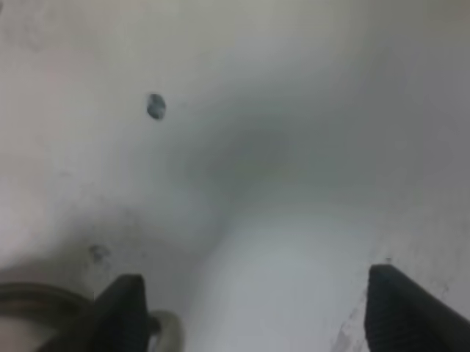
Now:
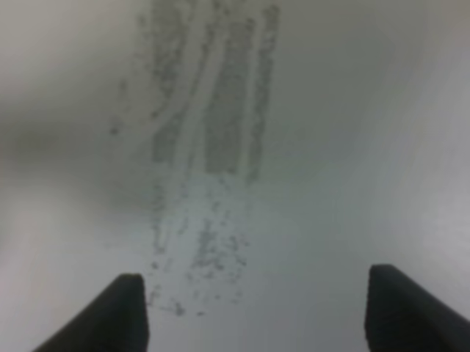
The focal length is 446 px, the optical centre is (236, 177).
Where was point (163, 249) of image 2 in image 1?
out of view
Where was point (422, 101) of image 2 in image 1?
out of view
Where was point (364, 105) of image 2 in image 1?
out of view
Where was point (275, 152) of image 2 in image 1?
out of view
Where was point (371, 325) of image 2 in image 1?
on the gripper
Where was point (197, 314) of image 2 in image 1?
out of view
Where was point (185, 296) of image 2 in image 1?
out of view
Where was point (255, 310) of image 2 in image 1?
out of view
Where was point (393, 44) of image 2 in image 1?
out of view
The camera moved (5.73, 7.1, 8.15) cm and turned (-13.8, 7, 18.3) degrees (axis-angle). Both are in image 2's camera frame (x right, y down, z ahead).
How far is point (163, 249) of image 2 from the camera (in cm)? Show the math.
Same point in image 1: out of view, so can't triangulate
Depth ~ 16.6 cm
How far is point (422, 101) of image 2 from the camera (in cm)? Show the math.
Same point in image 1: out of view, so can't triangulate
Depth ~ 20.7 cm
